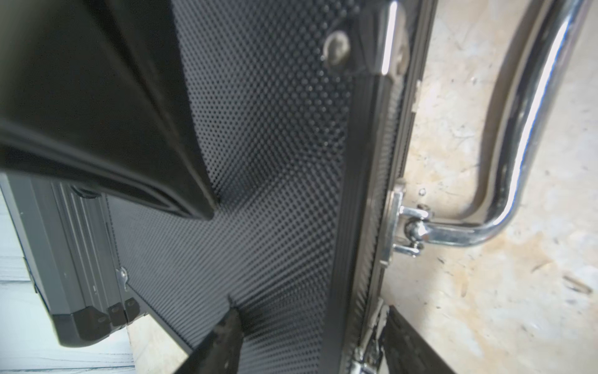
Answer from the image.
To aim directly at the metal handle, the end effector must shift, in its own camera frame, up.
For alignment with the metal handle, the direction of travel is right.
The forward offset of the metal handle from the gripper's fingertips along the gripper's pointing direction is 0.4 inches.
